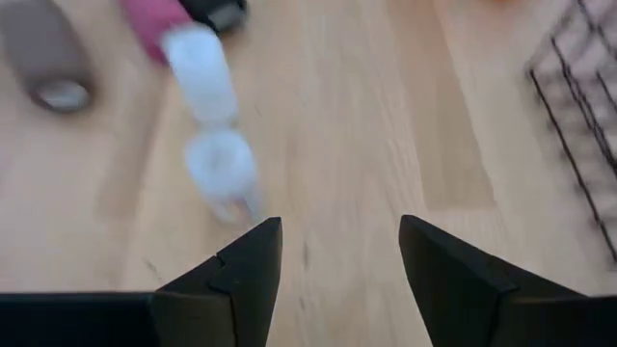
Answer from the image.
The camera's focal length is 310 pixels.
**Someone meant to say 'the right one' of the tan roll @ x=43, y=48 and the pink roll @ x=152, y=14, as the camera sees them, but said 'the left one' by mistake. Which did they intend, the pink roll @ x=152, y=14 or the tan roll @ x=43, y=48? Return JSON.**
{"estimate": "the pink roll"}

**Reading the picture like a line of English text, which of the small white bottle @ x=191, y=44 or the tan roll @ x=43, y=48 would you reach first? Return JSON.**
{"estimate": "the tan roll"}

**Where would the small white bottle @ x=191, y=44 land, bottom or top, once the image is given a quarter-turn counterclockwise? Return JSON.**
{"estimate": "bottom"}

